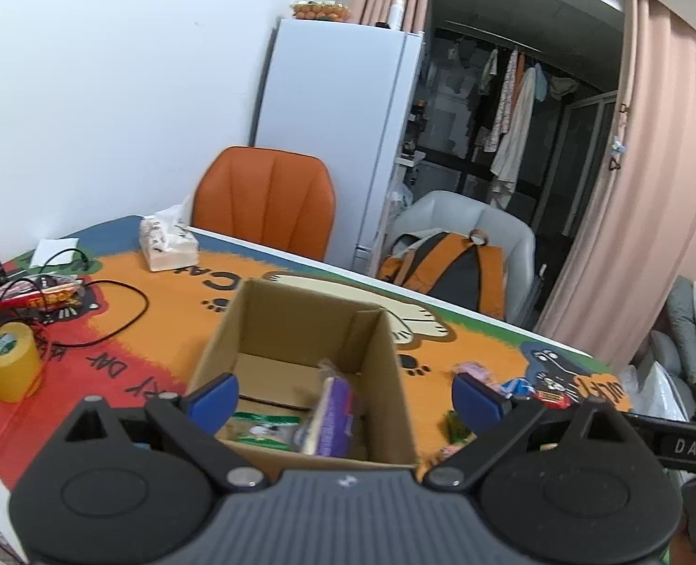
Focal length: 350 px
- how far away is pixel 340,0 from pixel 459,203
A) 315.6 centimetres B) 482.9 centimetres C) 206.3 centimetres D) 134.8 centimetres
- D)
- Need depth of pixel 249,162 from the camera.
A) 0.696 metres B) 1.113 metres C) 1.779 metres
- B)
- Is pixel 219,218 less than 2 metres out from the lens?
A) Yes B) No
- A)
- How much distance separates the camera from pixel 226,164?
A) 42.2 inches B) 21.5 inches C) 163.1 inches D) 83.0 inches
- A)
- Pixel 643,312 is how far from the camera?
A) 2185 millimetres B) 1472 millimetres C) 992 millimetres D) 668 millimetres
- B)
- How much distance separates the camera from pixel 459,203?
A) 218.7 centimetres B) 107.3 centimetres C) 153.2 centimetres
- B)
